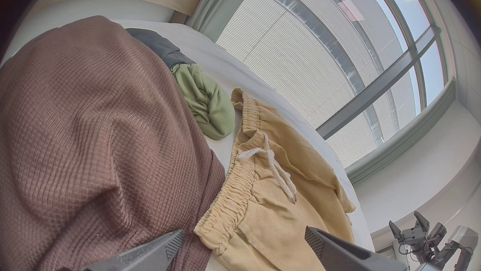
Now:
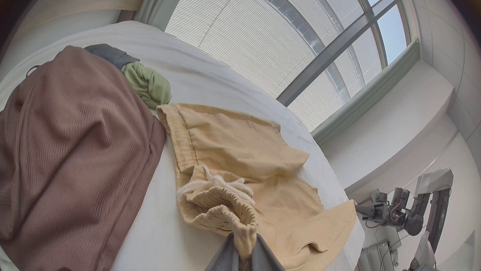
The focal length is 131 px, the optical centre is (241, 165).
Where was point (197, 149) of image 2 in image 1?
moved
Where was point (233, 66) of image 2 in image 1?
[277, 91]
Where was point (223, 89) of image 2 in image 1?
hidden
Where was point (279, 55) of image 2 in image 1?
[324, 88]
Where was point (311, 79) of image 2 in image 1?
[353, 116]
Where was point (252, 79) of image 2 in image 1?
[294, 107]
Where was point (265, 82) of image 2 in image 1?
[306, 113]
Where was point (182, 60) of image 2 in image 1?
[237, 77]
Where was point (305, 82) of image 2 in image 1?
[346, 119]
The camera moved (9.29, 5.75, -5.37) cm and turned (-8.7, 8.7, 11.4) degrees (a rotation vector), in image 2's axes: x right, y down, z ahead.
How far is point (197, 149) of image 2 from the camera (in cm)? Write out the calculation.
Same point in image 1: it moved, so can't triangulate
Depth by eye ≈ 19.3 cm
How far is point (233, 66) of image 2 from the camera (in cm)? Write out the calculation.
Same point in image 1: (277, 91)
Lens distortion: too large to triangulate
Depth by eye ≈ 102.5 cm
